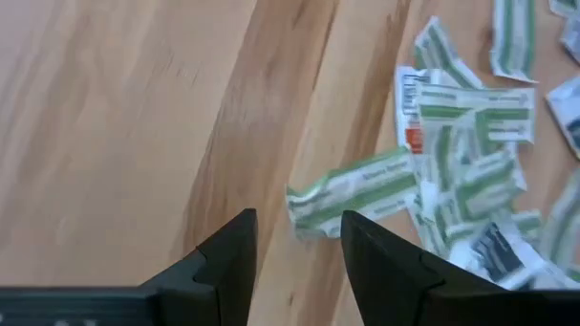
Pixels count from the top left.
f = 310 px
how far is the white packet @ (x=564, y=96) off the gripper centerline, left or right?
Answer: 0.190 metres to the right
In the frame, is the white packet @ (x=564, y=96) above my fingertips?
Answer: yes
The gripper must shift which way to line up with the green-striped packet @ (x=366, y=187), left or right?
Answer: right
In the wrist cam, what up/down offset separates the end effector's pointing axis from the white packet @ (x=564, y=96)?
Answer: 0.034 metres up
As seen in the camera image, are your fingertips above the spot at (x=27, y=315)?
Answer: yes
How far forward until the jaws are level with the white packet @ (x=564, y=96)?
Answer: 0.123 metres
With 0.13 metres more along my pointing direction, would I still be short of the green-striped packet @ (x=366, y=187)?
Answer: no
